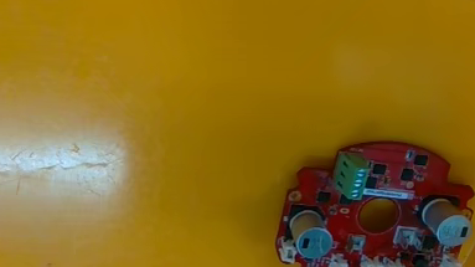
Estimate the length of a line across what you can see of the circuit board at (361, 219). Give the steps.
Real size ≈ 7.9 cm
Endpoints: (285, 199), (459, 245)
Size in the image = √((459 - 285)² + (245 - 199)²) = 180 px
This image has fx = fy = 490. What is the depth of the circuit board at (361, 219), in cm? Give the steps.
Distance from the camera = focal length · real size / size in the image = 490 · 7.9 / 180 = 21.5 cm
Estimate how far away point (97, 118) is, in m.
0.216
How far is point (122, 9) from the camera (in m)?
0.195
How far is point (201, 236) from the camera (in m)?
0.245
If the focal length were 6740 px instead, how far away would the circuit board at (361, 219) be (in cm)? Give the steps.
Distance from the camera = focal length · real size / size in the image = 6740 · 7.9 / 180 = 295.8 cm
